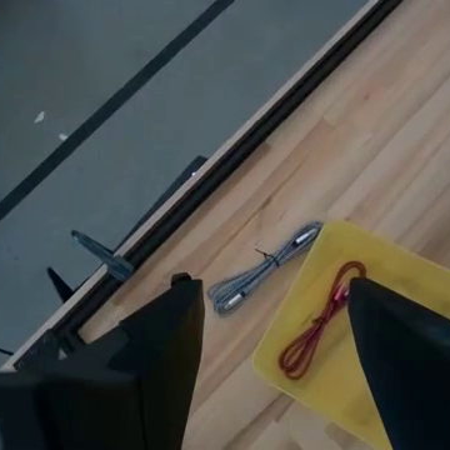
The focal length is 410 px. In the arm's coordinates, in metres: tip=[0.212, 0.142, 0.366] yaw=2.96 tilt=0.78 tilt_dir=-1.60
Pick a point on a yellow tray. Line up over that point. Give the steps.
Yellow tray: pixel (331, 391)
Where the gripper would land: (309, 383)
Gap right in the image ≈ 0.024 m
Gap up in the image ≈ -0.009 m
Image right, in the arm's axes = (cos(yaw), sin(yaw)) = (cos(2.96), sin(2.96)) = (-0.984, 0.181)
Image up, in the arm's axes = (-sin(yaw), cos(yaw)) = (-0.181, -0.984)
Move = gap right * image right + gap up * image up = 0.024 * (-0.984, 0.181) + (-0.009) * (-0.181, -0.984) = (-0.022, 0.013) m
Target = tip + move = (0.212, 0.142) + (-0.022, 0.013) = (0.190, 0.155) m
Length of the move = sqrt((-0.022)^2 + 0.013^2) = 0.026 m
Lined up already (within 0.02 m)? 0.026 >= 0.02, so no
